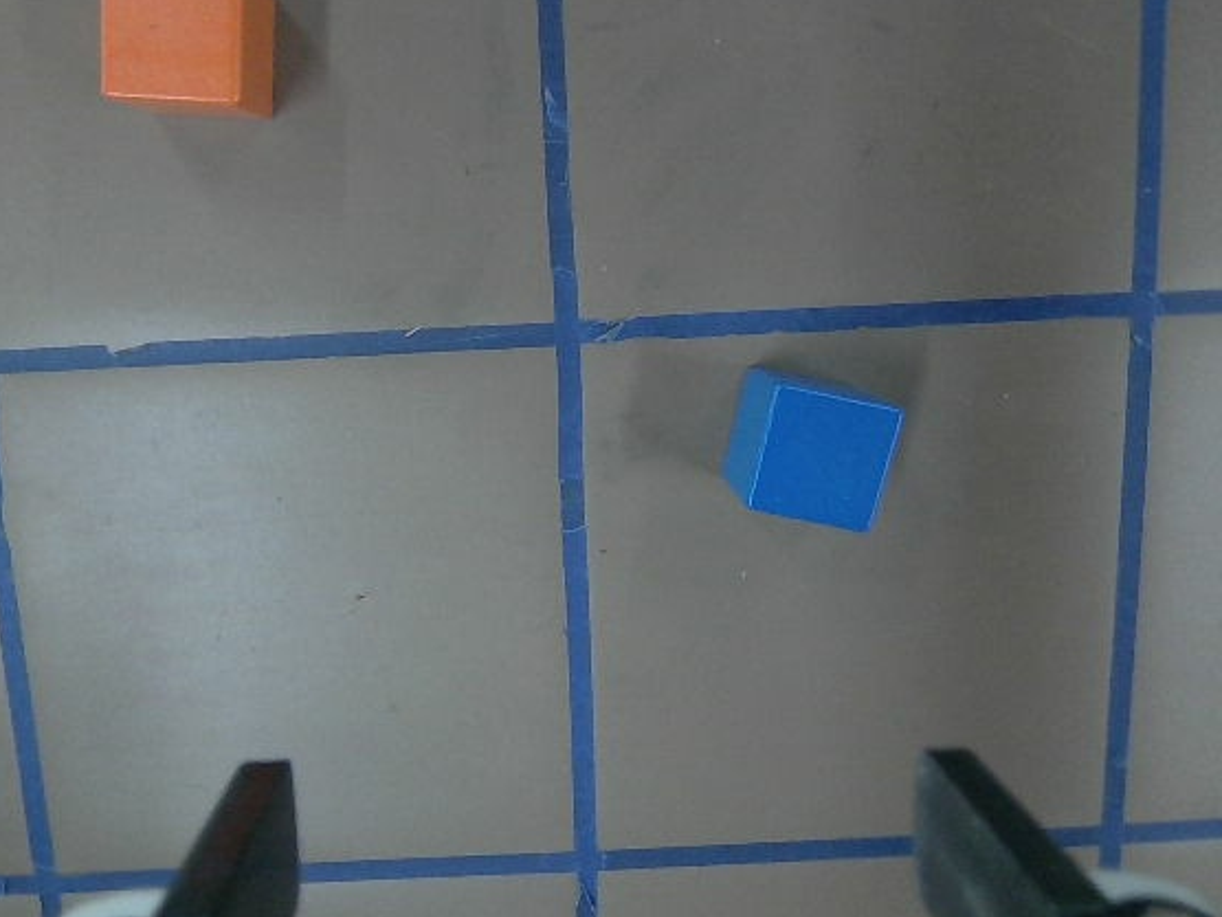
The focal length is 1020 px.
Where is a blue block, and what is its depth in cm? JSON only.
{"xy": [809, 443], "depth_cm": 37.8}
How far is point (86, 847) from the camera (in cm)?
46.0
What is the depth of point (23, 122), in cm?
40.6
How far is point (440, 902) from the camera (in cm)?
46.4
